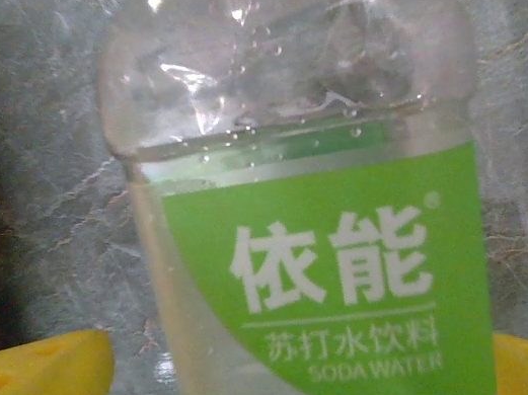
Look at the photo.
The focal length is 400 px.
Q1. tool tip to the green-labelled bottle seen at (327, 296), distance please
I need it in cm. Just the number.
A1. 3.9

